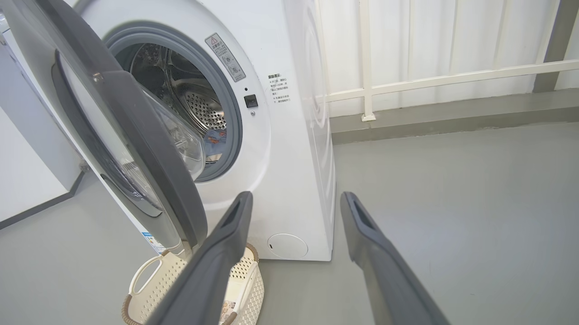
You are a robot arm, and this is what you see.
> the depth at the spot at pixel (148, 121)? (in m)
It's 0.214 meters away.
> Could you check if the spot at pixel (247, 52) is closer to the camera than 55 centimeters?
Yes.
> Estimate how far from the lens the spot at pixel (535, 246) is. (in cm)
About 49.4 centimeters from the camera.
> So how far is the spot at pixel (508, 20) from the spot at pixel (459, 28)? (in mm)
About 194 millimeters, straight-line.
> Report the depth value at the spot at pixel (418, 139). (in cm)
105.8 centimeters.
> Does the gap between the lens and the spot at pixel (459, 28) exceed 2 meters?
No.
